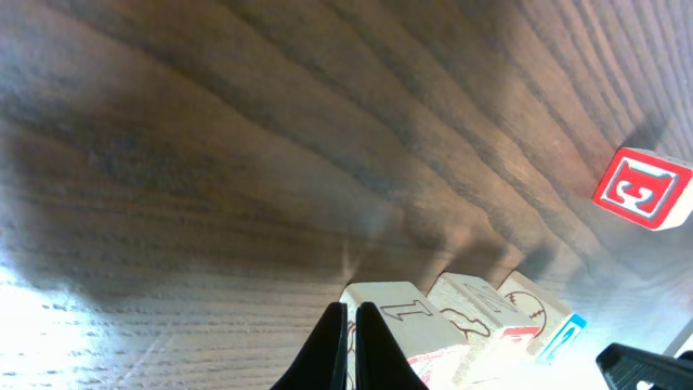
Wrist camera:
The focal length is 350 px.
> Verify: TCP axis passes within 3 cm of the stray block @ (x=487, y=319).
No.
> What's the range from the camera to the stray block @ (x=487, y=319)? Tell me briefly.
Depth: 11.5 cm.
